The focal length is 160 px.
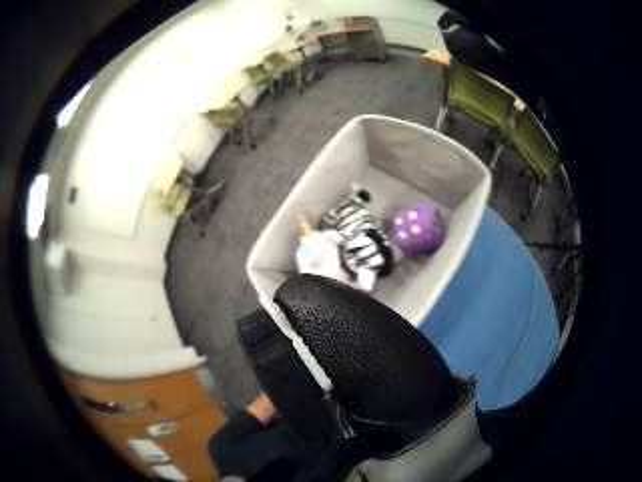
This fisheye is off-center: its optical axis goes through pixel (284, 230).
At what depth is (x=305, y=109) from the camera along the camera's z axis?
1798 mm

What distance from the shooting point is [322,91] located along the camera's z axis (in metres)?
1.816

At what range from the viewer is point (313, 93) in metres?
1.872

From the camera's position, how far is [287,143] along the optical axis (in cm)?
171.4

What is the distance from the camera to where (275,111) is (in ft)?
6.857

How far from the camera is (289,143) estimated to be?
5.577 feet

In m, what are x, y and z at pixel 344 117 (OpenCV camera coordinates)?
(0.675, -1.299, 1.464)

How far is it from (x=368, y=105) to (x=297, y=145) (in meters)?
1.019

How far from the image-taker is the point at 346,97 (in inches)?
61.63

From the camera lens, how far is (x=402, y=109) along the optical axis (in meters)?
1.153

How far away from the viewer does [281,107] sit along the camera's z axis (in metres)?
2.060

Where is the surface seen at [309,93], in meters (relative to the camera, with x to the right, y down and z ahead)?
(0.390, -2.161, 1.911)

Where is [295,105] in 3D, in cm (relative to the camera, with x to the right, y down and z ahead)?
(16.2, -188.4, 193.0)
